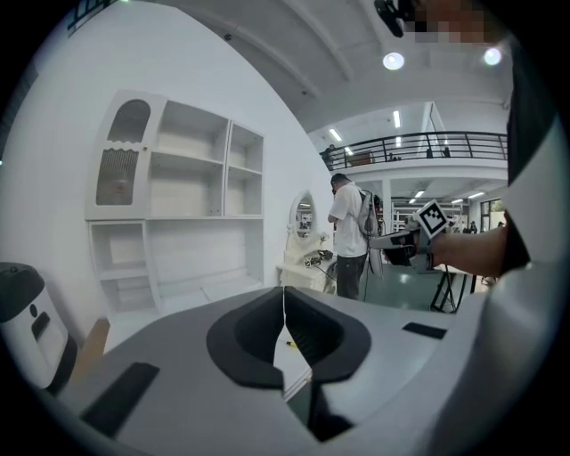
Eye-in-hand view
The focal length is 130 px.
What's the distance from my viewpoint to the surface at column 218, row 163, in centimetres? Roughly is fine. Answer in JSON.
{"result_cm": 70}
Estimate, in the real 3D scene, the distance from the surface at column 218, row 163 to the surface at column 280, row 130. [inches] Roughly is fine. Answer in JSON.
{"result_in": 43}
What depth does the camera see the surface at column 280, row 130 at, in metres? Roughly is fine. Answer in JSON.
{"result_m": 1.39}
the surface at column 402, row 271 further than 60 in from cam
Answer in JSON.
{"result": true}
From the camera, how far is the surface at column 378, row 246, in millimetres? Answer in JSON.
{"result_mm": 294}
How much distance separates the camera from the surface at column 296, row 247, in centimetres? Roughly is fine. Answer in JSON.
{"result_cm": 162}
